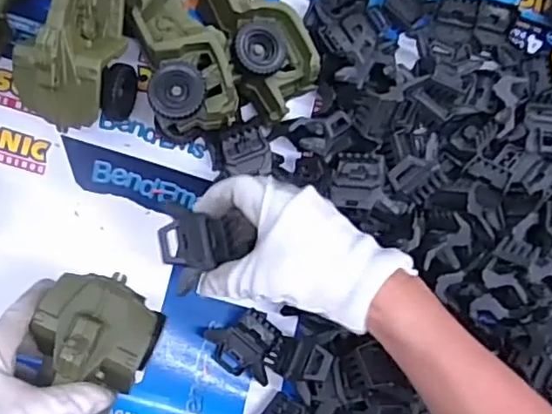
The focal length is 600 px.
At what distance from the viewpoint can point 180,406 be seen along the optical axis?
50.7 cm

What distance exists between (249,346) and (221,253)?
0.453 ft

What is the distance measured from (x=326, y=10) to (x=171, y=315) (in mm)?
315

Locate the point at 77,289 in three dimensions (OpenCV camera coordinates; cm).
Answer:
(-13.5, 5.6, 39.1)

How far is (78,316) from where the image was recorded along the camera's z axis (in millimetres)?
378

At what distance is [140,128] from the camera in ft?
1.792

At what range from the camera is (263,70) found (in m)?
0.520

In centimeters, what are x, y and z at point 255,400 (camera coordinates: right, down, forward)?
(-1.8, 17.3, 52.8)

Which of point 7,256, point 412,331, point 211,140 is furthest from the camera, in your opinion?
point 211,140

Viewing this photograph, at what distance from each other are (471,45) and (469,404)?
0.388 m

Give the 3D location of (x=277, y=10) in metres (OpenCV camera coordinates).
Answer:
(-0.003, -0.157, 0.527)

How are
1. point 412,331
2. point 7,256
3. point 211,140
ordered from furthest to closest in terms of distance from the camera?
point 211,140
point 7,256
point 412,331

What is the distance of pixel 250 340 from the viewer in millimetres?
531

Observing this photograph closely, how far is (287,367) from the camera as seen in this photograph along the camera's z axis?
52.1cm

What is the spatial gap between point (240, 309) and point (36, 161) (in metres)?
0.223

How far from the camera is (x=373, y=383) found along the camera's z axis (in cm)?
50.5

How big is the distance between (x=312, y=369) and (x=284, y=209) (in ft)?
0.557

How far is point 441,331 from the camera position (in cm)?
37.6

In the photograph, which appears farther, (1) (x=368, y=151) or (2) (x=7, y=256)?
(1) (x=368, y=151)

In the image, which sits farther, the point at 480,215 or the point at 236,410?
the point at 480,215

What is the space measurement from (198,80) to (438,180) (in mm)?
234

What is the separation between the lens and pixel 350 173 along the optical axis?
0.542 meters
